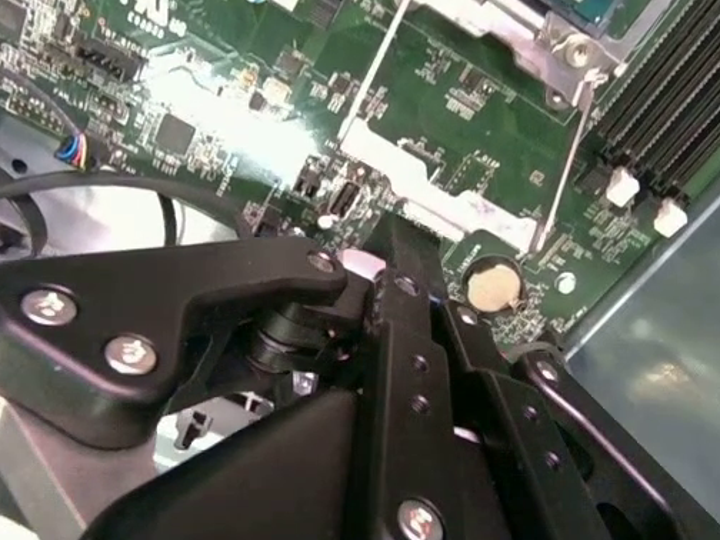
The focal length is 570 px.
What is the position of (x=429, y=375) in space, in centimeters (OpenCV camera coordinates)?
(1.2, 1.8, 9.5)

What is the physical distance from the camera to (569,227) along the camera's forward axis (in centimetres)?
20.1

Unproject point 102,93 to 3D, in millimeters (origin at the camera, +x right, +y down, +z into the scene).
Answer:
(-83, -57, 182)

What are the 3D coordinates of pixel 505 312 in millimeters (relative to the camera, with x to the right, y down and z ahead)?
(56, 16, 219)

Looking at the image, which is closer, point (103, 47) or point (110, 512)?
point (110, 512)

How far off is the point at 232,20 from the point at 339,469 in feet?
0.47

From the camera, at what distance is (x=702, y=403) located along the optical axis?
0.17 meters

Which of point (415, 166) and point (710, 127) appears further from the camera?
point (710, 127)

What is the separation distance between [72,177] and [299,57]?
0.08 m

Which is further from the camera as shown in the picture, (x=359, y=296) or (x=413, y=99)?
(x=413, y=99)

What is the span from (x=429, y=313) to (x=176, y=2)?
121 millimetres

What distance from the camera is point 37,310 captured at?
0.07m

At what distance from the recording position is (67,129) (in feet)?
0.57

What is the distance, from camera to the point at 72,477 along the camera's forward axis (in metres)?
0.07

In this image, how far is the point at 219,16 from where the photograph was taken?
170 millimetres

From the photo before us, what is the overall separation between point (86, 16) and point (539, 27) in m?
0.14

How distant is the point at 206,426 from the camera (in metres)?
0.14

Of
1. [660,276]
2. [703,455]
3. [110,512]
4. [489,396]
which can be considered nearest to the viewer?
[110,512]

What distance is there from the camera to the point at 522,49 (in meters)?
0.16

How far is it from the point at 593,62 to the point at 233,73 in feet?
0.36

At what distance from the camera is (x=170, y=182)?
190 millimetres

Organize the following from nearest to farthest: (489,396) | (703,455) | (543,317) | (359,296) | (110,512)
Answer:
(110,512) → (489,396) → (359,296) → (703,455) → (543,317)
